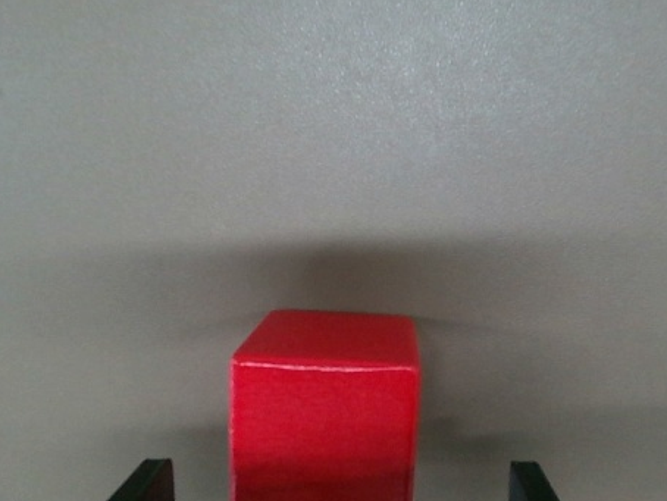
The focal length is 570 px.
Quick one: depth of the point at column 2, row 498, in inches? 8.2 inches
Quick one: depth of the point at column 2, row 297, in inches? 7.7 inches
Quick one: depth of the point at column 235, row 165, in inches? 7.2 inches
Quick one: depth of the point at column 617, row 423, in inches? 7.2 inches
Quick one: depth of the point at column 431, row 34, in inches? 6.7 inches
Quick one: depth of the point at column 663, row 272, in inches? 6.8 inches
